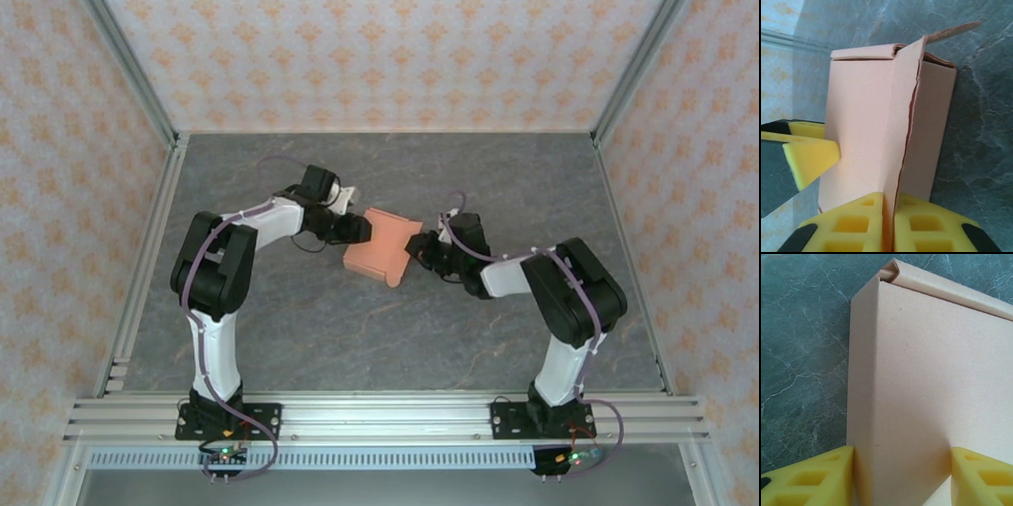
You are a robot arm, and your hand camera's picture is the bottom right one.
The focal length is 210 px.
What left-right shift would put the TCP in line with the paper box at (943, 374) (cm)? 1.8 cm to the right or so.
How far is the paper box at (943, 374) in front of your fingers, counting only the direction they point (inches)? Approximately 0.5 in.
